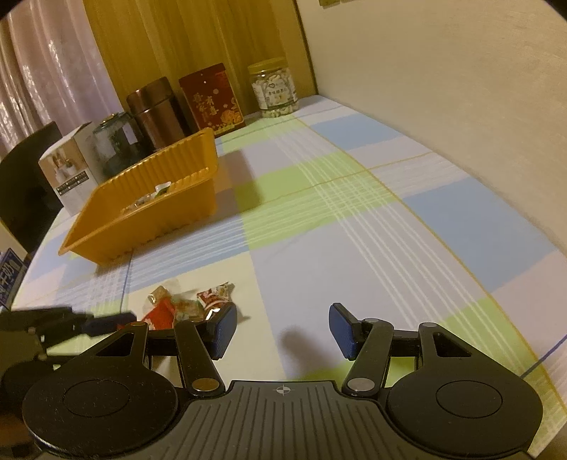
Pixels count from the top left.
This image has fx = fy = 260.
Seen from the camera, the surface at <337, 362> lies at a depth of 174 millimeters.
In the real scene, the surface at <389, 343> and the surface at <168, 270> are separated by 274 millimeters, point to point.
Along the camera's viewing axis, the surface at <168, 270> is 292 millimeters out.
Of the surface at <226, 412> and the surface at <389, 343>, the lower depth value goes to the surface at <226, 412>.
